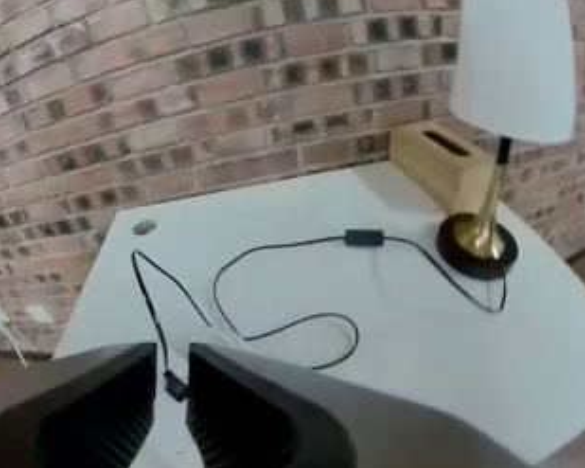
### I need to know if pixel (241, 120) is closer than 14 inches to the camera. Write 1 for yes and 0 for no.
0

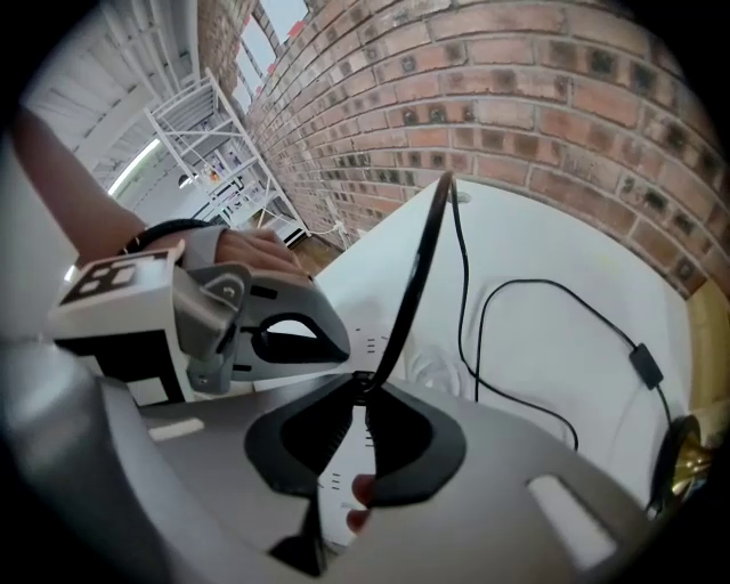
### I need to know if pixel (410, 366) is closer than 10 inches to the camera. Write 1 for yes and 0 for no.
1

